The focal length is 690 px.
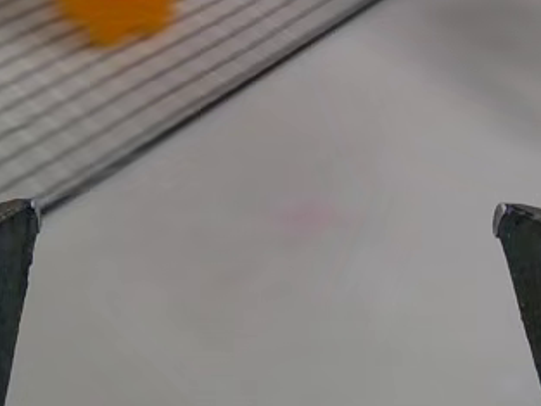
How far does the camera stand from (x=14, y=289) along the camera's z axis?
0.089m

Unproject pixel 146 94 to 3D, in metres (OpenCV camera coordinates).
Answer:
(-0.055, -0.048, 0.297)

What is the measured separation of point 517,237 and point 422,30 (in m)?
0.266

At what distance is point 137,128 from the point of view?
0.285 metres

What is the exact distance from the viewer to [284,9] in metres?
0.344

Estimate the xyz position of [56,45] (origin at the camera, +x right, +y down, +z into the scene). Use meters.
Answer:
(-0.100, -0.073, 0.307)

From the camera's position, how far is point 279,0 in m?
0.347

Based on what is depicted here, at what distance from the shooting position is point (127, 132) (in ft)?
0.928

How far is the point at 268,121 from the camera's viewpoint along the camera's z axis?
0.296m

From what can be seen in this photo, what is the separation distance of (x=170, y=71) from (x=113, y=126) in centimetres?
4.3

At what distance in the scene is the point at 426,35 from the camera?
0.345m

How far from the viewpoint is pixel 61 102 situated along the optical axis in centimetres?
28.8

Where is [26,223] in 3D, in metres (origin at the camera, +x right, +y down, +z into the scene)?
(-0.035, 0.003, 0.094)

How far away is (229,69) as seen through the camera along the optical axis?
0.313 meters
